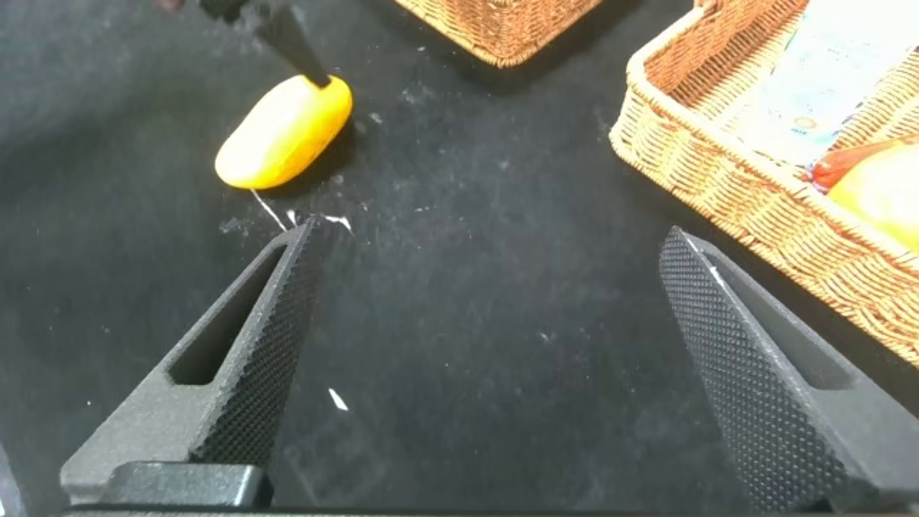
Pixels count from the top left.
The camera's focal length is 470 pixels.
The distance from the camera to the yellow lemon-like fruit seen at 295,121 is 13.9 inches.
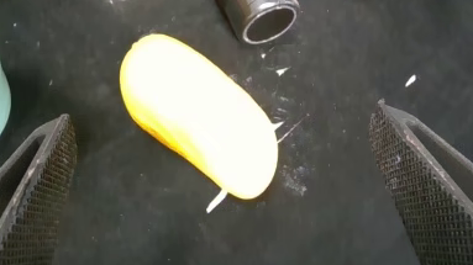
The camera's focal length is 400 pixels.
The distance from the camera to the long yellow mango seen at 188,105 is 9.1 inches.
